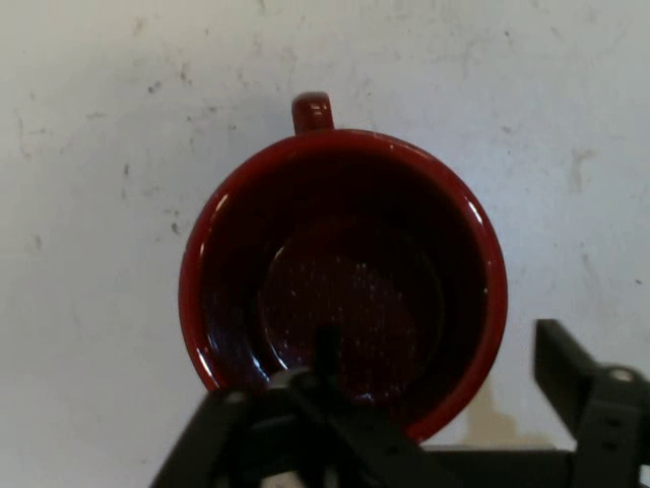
the camera and point (x=472, y=148) less than 0.6 metres apart? yes
So how far away from us is point (x=86, y=231) in this picture? Depth: 0.284 metres.
Need depth of point (x=453, y=21) from the camera. Estimated at 0.285 metres.
distance from camera to point (x=28, y=259)? Roughly 0.285 metres.
Hey, which is nearer the camera, point (x=25, y=383) or point (x=246, y=400)? Point (x=246, y=400), it seems.
Given 0.6 metres, is point (x=13, y=254) nearer the camera than that? yes
